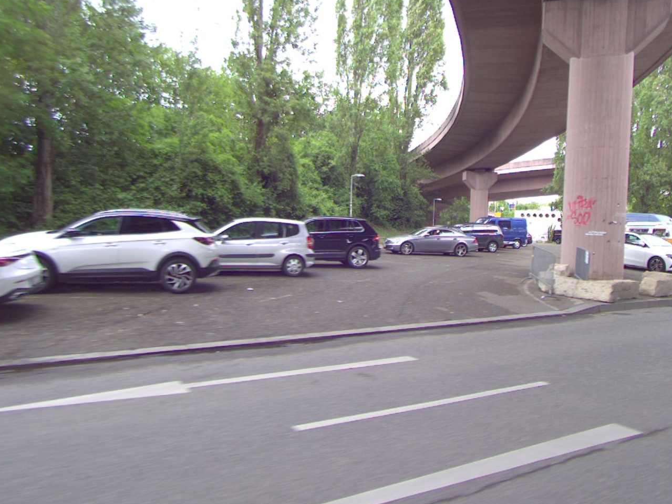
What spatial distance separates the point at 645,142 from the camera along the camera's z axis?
48.2 m

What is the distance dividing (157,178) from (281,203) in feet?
25.3

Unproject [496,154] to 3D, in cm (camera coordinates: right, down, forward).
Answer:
(1701, -988, 5443)

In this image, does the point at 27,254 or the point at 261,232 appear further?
the point at 261,232

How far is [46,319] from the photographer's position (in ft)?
26.4

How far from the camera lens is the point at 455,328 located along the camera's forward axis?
900 cm

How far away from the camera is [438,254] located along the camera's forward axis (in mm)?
23110

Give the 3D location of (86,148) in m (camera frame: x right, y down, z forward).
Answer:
(-10.89, -4.32, 22.74)

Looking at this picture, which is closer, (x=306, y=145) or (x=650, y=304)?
(x=650, y=304)

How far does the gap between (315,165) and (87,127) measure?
1770 centimetres

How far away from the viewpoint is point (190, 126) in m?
22.0

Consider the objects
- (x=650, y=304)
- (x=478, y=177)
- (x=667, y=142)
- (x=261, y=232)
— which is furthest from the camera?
(x=478, y=177)

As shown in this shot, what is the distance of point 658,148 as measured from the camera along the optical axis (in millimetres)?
45484

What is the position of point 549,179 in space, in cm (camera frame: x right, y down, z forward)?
(2978, -972, 7148)

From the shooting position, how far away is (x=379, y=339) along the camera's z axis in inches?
311

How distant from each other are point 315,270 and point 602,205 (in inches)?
391

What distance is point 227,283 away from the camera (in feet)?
38.2

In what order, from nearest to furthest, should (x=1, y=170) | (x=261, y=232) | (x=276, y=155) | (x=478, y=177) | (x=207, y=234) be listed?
(x=207, y=234), (x=261, y=232), (x=1, y=170), (x=276, y=155), (x=478, y=177)

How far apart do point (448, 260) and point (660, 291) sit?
7371 mm

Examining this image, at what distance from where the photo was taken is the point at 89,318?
8347 millimetres

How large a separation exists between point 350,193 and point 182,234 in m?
28.0

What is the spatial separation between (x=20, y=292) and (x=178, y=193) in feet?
50.5
